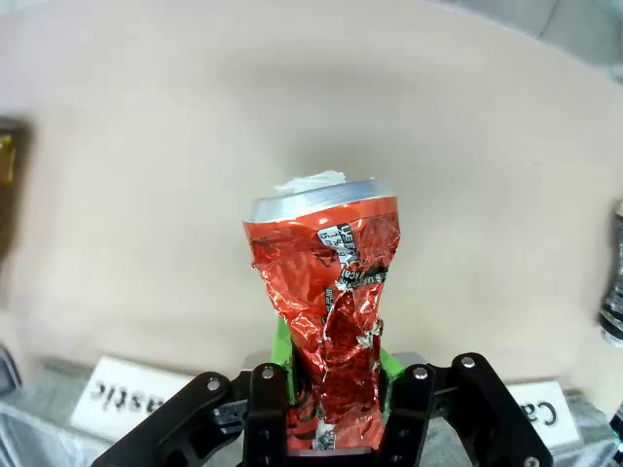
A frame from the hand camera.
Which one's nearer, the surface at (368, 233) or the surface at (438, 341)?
The surface at (368, 233)

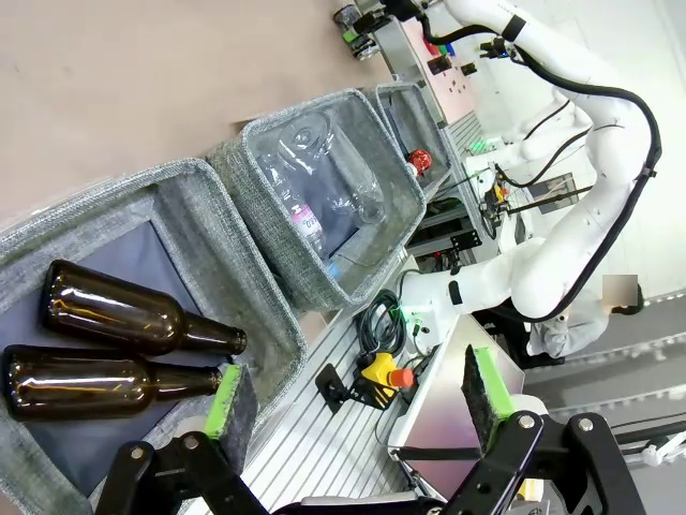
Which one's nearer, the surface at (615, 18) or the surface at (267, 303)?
The surface at (267, 303)

